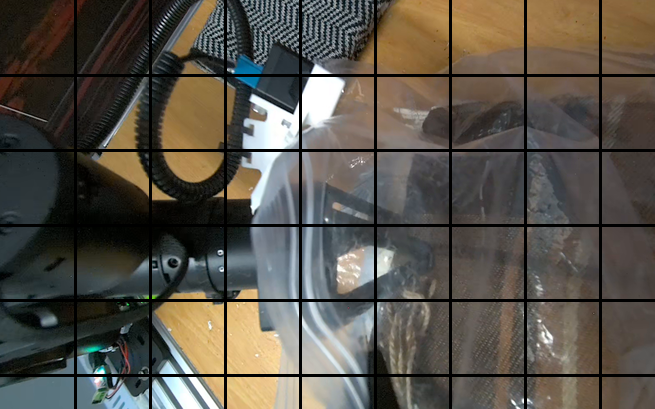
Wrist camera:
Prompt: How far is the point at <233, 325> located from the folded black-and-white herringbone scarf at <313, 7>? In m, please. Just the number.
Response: 0.391

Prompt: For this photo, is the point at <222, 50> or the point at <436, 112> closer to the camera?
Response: point at <436, 112>

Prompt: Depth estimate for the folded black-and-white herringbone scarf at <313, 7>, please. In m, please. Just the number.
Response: 0.357

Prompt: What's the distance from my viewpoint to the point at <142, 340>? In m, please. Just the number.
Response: 0.411

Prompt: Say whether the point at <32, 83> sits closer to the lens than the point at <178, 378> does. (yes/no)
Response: no

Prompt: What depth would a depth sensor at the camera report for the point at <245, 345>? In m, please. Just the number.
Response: 0.362

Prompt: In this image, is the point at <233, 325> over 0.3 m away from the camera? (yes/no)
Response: yes

